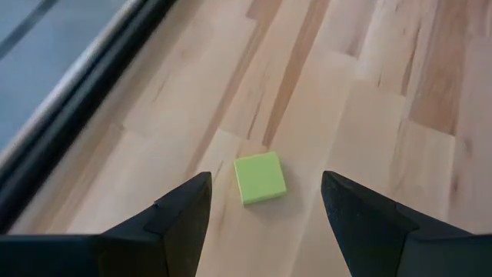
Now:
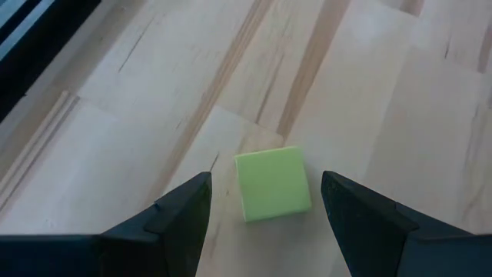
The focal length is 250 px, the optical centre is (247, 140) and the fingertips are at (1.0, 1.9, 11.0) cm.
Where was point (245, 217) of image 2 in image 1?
[243, 201]
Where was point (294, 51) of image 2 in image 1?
[272, 86]
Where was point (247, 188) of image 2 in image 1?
[243, 181]
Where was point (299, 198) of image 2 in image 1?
[278, 185]
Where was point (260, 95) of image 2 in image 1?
[250, 119]
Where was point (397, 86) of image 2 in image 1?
[345, 108]
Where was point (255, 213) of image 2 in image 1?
[249, 197]
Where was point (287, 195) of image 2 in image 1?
[270, 184]
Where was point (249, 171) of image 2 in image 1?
[244, 170]
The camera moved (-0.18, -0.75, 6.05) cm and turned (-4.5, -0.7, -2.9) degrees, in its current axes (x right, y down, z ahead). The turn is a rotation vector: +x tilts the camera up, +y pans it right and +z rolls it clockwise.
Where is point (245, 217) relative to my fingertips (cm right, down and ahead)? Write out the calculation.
In image 1: (243, 201)
Lens distortion: small
Without the rotation = (243, 201) rotated by (4.5, 0.7, 2.9) degrees = (244, 180)
Disparity in y = 180 − 217 = -37 px
Pixels from centre = 180 − 140 = 40 px
Depth = (focal length × move down − pixels from centre × move ahead) ÷ disparity = (250 × (-0.75) − 40 × 6.05) ÷ (-37) = (-187.5 − 242) ÷ (-37) = -429.5 ÷ (-37) = 11.6 cm
Right of the camera = (x − centre x) × depth ÷ focal length = (245 − 247) × 11.6 ÷ 250 = -0.1 cm
Down from the camera = (y − centre y) × depth ÷ focal length = (217 − 140) × 11.6 ÷ 250 = 3.6 cm
From the fingertips = (right, down, depth) − fingertips = (-0.1, 3.6, 11.6) − (1.0, 1.9, 11.0) = (-1.1, 1.7, 0.6) cm
Would closing now pinch that exact spot? maybe
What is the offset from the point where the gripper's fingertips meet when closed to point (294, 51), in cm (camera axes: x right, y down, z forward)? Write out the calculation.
In image 1: (272, 86)
Lens distortion: small
Without the rotation = (272, 86) rotated by (4.5, 0.7, 2.9) degrees = (279, 66)
Disparity in x = 279 − 294 = -15 px
Pixels from centre = 279 − 247 = 32 px
Depth = (focal length × move right − pixels from centre × move ahead) ÷ disparity = (250 × (-0.18) − 32 × 6.05) ÷ (-15) = (-45 − 193.6) ÷ (-15) = -238.6 ÷ (-15) = 15.9 cm
Right of the camera = (x − centre x) × depth ÷ focal length = (294 − 247) × 15.9 ÷ 250 = 3.0 cm
Down from the camera = (y − centre y) × depth ÷ focal length = (51 − 140) × 15.9 ÷ 250 = -5.7 cm
From the fingertips = (right, down, depth) − fingertips = (3.0, -5.7, 15.9) − (1.0, 1.9, 11.0) = (2.0, -7.6, 4.9) cm
Would closing now pinch that exact spot? no
